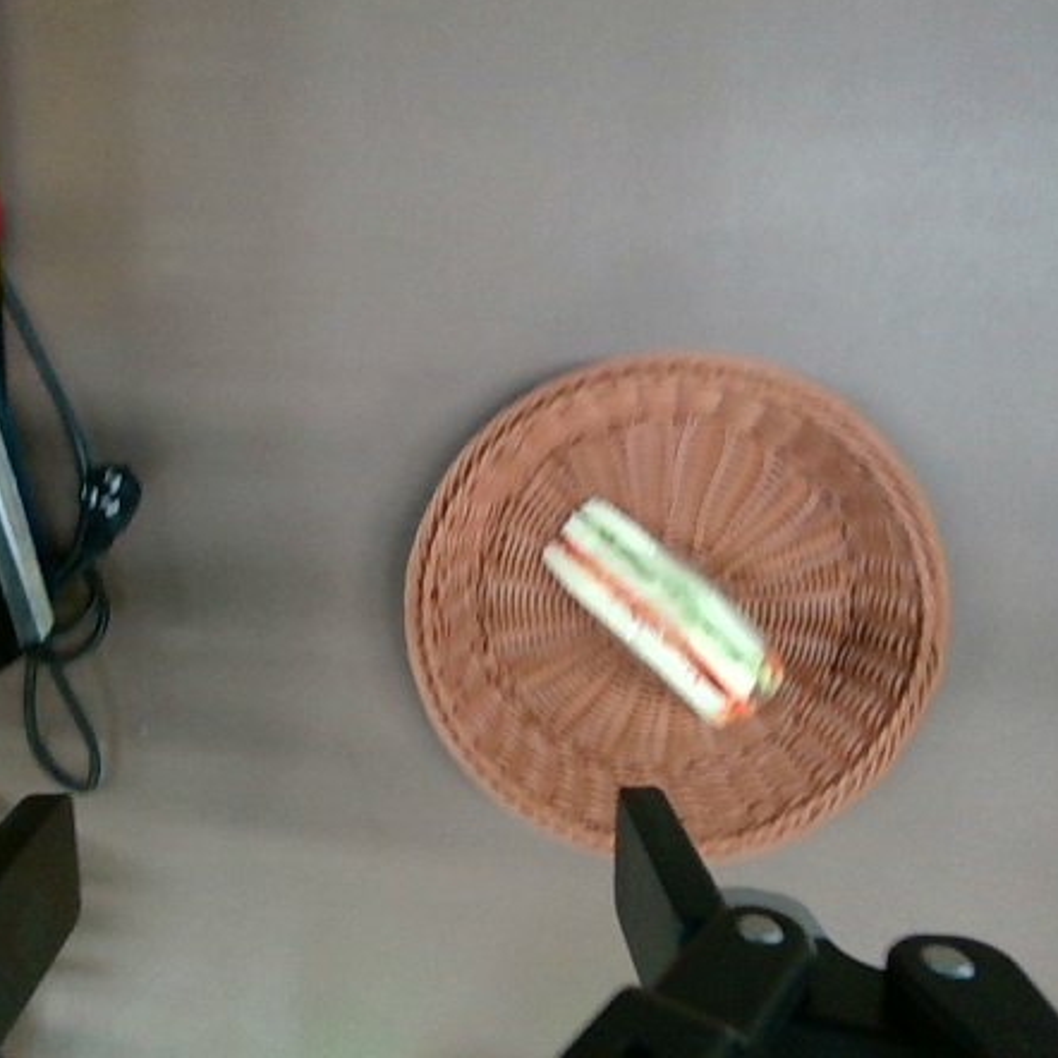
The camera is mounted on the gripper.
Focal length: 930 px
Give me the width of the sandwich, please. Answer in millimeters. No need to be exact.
51mm
